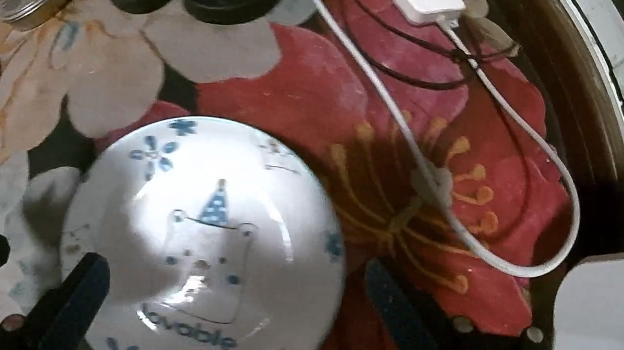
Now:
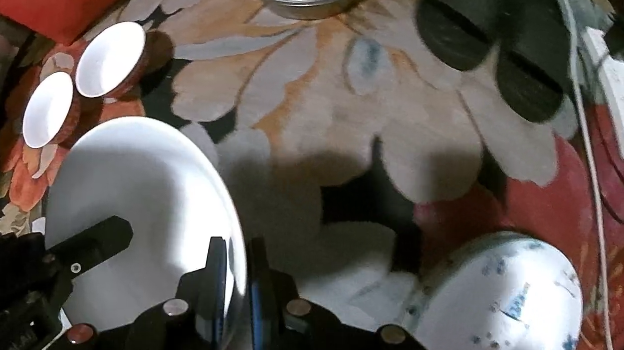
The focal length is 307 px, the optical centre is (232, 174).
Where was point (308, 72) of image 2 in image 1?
[27, 66]
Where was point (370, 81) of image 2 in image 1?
[66, 55]
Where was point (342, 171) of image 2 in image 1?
[40, 133]
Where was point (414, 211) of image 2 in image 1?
[94, 145]
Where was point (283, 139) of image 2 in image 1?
[7, 123]
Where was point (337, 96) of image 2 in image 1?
[42, 76]
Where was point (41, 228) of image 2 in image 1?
out of view
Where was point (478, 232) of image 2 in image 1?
hidden
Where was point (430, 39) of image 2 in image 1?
out of view
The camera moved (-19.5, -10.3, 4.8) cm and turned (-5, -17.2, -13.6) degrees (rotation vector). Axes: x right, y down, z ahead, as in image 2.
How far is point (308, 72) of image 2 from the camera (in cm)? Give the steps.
Same point in image 1: (27, 66)
Lens distortion: too large to triangulate
Depth by eye: about 29.8 cm
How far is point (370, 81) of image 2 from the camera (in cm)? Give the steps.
Same point in image 1: (66, 55)
Lens distortion: too large to triangulate
Depth by eye: about 27.3 cm
